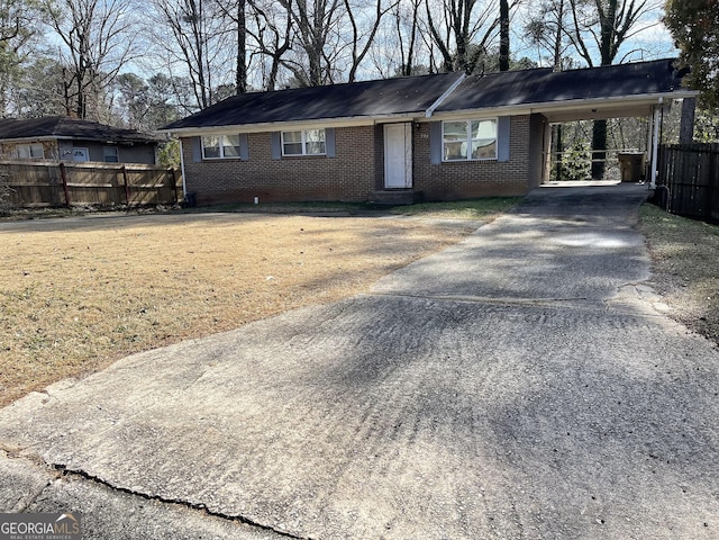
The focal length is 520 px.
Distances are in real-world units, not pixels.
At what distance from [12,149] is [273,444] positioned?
27.7 m

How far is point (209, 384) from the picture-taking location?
3.58 meters

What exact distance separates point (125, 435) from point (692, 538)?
9.17ft

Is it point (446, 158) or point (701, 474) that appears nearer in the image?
point (701, 474)

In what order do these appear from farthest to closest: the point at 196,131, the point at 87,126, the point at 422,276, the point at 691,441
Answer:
the point at 87,126
the point at 196,131
the point at 422,276
the point at 691,441

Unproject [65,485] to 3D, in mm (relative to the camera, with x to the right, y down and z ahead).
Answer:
(-1418, 1038, 2492)

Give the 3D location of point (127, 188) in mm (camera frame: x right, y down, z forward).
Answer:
(-9258, -3250, 20609)

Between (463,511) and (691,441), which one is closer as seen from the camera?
(463,511)

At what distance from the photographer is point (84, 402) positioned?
11.0ft

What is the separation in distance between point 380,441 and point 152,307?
330 centimetres

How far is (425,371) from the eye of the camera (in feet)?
12.1

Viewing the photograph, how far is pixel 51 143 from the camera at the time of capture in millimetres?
23297

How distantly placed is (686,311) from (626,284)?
1.04 metres

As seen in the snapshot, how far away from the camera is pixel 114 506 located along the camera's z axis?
2.33m

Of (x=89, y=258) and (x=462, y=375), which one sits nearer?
(x=462, y=375)

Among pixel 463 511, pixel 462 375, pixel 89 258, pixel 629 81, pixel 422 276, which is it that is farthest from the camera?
pixel 629 81

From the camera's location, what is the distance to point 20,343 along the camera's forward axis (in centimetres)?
429

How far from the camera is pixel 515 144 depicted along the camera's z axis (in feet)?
51.2

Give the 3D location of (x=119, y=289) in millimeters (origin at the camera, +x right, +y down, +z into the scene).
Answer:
(-2660, 218, 5727)

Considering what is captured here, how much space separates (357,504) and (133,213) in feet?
61.7

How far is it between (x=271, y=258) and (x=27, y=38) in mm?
29879

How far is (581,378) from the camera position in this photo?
3.49m

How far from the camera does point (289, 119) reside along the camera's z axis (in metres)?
17.8
